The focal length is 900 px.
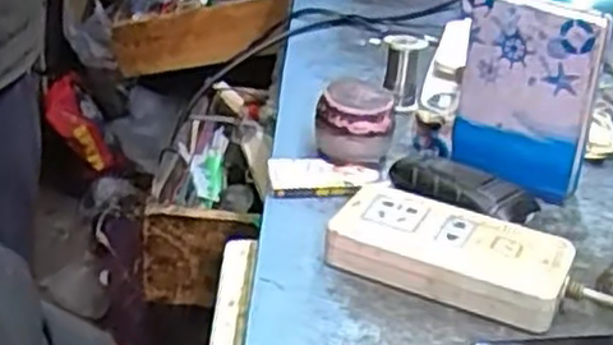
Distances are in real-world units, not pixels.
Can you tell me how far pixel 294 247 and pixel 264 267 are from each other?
1.34 inches

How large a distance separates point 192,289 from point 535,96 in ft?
1.188

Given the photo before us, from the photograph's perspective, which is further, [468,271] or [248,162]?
[248,162]

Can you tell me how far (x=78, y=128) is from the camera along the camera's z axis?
2176 millimetres

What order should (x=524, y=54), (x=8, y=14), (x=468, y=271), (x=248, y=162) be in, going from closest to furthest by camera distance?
1. (x=468, y=271)
2. (x=524, y=54)
3. (x=248, y=162)
4. (x=8, y=14)

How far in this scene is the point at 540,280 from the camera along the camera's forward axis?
0.535m

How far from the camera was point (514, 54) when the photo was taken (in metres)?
0.653

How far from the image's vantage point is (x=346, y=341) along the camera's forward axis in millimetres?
518

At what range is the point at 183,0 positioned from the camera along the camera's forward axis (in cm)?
160.1

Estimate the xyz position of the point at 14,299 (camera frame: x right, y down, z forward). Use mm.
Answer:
(-99, 43, 314)

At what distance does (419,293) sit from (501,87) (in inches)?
7.74

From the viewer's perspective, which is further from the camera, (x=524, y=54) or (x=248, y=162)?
(x=248, y=162)

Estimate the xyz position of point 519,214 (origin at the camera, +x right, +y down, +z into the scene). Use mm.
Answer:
(147, 28, 614)

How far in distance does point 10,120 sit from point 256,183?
0.480 m

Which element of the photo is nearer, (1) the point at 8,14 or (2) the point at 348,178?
(2) the point at 348,178

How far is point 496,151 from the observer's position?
68.9 centimetres

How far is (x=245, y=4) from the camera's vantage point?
152.9 centimetres

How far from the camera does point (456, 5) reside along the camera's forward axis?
114.0 cm

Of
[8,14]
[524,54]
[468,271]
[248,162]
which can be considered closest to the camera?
[468,271]

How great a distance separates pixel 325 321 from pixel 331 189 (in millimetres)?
158

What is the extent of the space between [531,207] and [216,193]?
1.062 feet

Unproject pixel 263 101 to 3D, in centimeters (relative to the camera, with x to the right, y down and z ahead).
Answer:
(-5.0, -8.5, 106.3)

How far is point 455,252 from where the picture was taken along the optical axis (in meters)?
0.554
